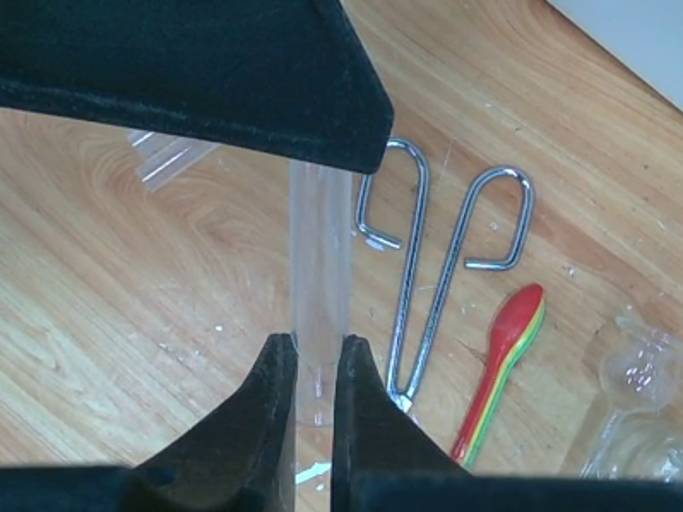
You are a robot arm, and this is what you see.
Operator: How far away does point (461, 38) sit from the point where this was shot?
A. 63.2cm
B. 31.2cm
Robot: B
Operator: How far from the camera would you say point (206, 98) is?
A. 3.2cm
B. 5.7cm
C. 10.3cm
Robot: C
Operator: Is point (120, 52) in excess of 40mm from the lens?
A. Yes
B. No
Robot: A
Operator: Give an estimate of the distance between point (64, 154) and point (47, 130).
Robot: 1.5cm
